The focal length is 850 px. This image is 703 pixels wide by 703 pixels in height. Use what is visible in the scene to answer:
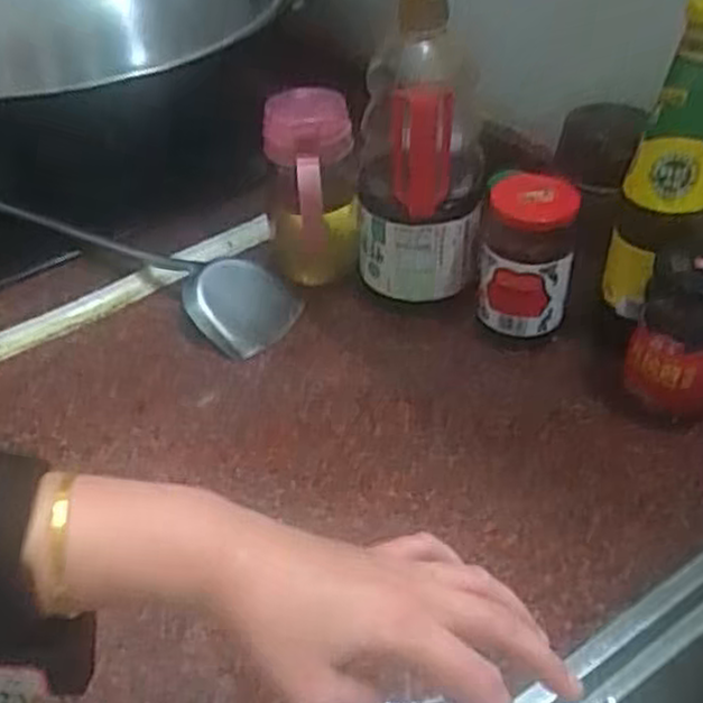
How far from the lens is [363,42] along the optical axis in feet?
3.113

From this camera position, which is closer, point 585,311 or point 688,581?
point 688,581

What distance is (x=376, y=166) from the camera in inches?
30.78

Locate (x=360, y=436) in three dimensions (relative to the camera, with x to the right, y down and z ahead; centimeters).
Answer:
(0.7, 6.5, 64.6)

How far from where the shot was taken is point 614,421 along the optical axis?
64.3 centimetres

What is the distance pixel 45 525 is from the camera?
12.30 inches

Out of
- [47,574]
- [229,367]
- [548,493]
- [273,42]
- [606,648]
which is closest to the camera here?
[47,574]

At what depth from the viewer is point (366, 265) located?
0.744 meters

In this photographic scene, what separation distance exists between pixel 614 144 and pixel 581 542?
0.307m

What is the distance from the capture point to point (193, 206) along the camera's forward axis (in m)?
1.040

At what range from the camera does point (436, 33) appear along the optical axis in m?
0.638

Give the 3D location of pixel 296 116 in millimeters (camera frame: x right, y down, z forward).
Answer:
(-46, -195, 718)

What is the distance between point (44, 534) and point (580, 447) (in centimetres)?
42.4

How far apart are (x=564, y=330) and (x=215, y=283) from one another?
30.2 centimetres

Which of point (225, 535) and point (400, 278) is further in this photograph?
point (400, 278)

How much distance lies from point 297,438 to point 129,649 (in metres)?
0.208

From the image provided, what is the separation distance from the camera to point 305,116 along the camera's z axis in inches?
27.97

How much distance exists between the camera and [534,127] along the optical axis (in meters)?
0.869

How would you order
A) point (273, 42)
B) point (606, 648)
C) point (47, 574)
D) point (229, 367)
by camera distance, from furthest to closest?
point (273, 42) → point (229, 367) → point (606, 648) → point (47, 574)

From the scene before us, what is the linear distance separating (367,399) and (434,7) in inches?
11.42

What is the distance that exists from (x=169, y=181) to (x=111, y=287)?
0.259 metres

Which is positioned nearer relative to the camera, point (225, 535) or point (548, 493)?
point (225, 535)

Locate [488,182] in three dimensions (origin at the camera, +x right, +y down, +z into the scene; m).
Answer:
(0.108, -0.134, 0.690)
